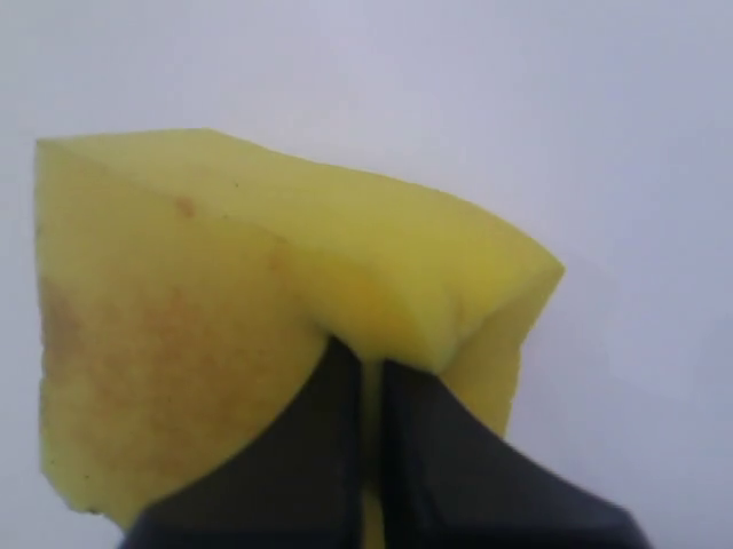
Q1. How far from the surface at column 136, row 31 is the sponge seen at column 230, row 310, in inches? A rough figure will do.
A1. Around 5 in.

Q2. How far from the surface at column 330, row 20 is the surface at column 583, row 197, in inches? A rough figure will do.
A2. Around 3 in.

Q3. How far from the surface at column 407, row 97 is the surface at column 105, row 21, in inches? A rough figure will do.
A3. Around 4 in.

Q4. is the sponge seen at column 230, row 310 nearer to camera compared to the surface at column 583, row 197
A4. yep

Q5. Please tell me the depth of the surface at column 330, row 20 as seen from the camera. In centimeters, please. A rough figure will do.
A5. About 17 cm.

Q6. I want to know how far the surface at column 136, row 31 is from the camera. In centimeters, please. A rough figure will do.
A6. Depth: 19 cm.

